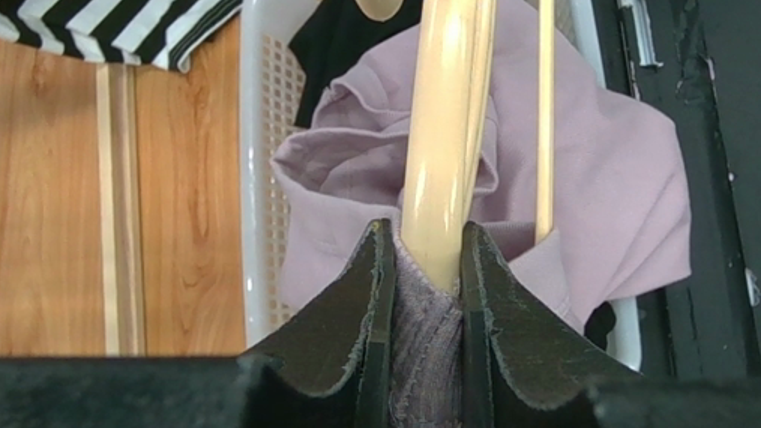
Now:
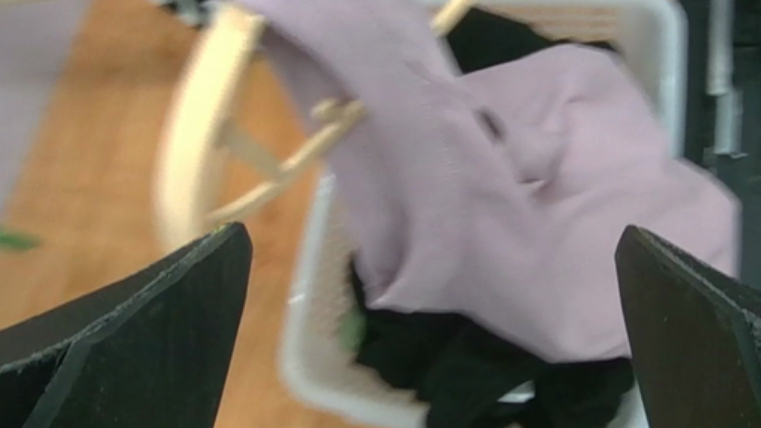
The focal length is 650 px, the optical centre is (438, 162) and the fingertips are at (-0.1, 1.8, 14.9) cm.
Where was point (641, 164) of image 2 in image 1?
[577, 110]
